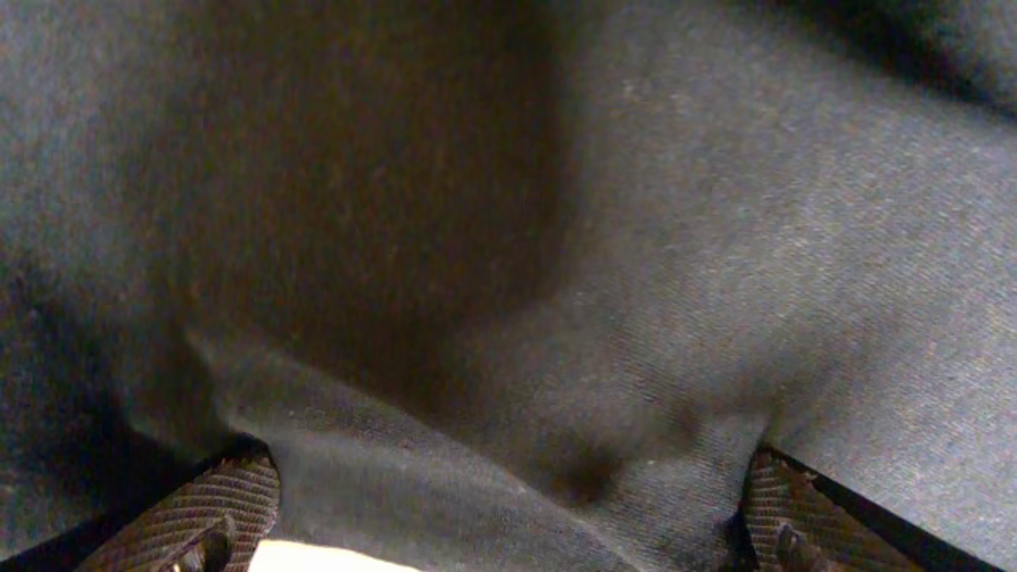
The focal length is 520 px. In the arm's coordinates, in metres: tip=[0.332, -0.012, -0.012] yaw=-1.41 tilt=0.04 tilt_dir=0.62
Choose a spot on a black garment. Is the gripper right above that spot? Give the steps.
Black garment: pixel (510, 248)
Spot straight below the gripper: (505, 469)
Gap right in the picture ≈ 0.001 m
Gap up in the picture ≈ 0.042 m
Picture right, in the arm's axes = (cos(yaw), sin(yaw)) = (cos(-1.41), sin(-1.41)) = (0.160, -0.987)
Picture up, in the arm's axes = (-sin(yaw), cos(yaw)) = (0.987, 0.160)
Move = gap right × picture right + gap up × picture up = 0.001 × (0.160, -0.987) + 0.042 × (0.987, 0.160) = (0.042, 0.006) m
New position = tip + move = (0.332, -0.012) + (0.042, 0.006) = (0.374, -0.006) m
Distance to move = √(0.042² + 0.006²) = 0.042 m
Lined up (within 0.02 m)? 0.042 ≥ 0.02, so no
